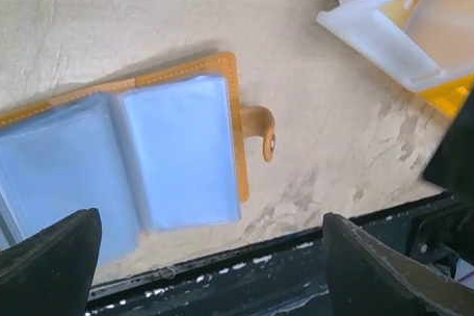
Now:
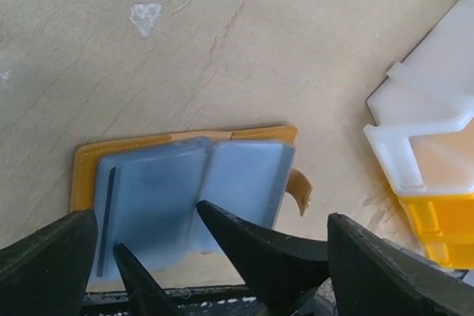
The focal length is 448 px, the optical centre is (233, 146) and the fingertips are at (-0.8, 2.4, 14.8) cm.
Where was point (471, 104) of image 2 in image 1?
out of view
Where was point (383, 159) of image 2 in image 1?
[364, 51]
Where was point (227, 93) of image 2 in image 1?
[90, 27]
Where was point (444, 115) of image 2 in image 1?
out of view
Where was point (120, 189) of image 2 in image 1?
out of view
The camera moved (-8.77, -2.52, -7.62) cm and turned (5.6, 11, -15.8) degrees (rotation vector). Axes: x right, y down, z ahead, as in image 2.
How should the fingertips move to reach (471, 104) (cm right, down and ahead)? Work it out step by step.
Match in image 1: out of view, so can't triangulate
Estimated depth: about 31.2 cm
Right of the camera = (x - centre x) * depth / focal length = (471 - 233) * 31.2 / 448 = 16.6 cm
Down from the camera = (y - centre y) * depth / focal length = (104 - 146) * 31.2 / 448 = -2.9 cm
From the fingertips = (right, down, depth) - fingertips = (16.6, -2.9, 31.2) - (-0.8, 2.4, 14.8) = (17.4, -5.3, 16.4) cm
Between the fingers? no
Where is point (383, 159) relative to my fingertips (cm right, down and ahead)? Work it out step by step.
Match in image 1: (364, 51)
Lens distortion: small
Without the rotation = (364, 51) rotated by (-5.6, -11, 15.8) degrees = (288, 124)
Disparity in x = 288 - 383 = -95 px
Pixels from centre = 288 - 233 = 55 px
Depth = (focal length * move right - pixels from centre * move ahead) / disparity = (448 * (-8.77) - 55 * (-7.62)) / (-95) = (-3928.96 - (-419.1)) / (-95) = -3509.86 / (-95) = 36.9 cm
Right of the camera = (x - centre x) * depth / focal length = (383 - 233) * 36.9 / 448 = 12.4 cm
Down from the camera = (y - centre y) * depth / focal length = (159 - 146) * 36.9 / 448 = 1.1 cm
From the fingertips = (right, down, depth) - fingertips = (12.4, 1.1, 36.9) - (-0.8, 2.4, 14.8) = (13.2, -1.3, 22.1) cm
Between the fingers? no
